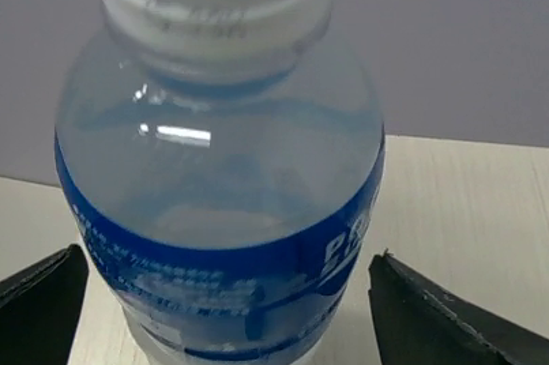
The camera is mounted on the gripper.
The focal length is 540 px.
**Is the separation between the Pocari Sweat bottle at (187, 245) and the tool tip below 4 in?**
Yes.

